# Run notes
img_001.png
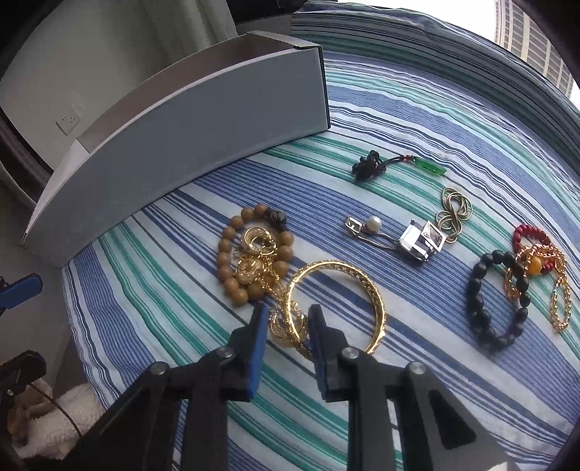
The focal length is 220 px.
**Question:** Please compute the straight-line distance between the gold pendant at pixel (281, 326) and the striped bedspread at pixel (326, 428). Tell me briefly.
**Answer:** 7.6 cm or so.

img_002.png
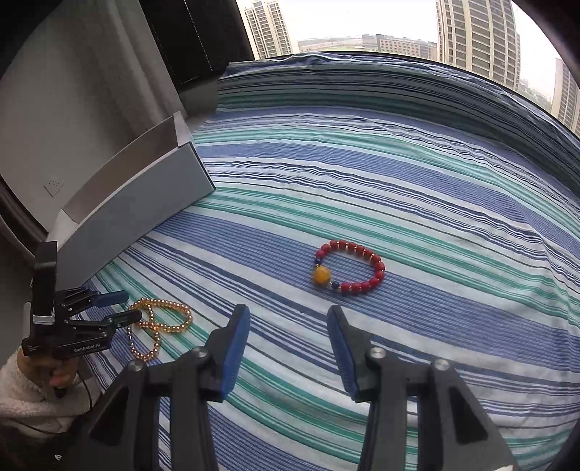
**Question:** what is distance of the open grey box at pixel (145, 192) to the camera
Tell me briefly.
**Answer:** Estimated at 30.8 cm.

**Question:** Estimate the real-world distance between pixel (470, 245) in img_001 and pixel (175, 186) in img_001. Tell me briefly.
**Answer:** 29.5 cm or so.

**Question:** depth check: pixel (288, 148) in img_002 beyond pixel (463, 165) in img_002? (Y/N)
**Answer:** Y

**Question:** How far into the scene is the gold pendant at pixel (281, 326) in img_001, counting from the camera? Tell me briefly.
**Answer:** 12.5 cm from the camera.

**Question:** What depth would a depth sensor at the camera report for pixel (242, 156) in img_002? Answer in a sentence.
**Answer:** It's roughly 41.1 cm from the lens.

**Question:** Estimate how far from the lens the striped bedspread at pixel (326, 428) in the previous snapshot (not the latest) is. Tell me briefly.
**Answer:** 10.2 cm from the camera.

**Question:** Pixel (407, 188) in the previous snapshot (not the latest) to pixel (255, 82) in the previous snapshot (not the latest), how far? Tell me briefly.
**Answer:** Close to 16.0 cm.

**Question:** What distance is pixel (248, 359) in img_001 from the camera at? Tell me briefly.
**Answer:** 7.4 cm or so.

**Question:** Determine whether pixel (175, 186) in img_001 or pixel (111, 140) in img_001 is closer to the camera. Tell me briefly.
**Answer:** pixel (111, 140) in img_001

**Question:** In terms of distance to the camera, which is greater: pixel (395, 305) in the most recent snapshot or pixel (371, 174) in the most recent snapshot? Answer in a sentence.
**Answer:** Pixel (371, 174) in the most recent snapshot is farther.

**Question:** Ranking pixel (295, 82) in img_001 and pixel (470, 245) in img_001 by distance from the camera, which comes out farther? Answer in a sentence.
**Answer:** That would be pixel (295, 82) in img_001.

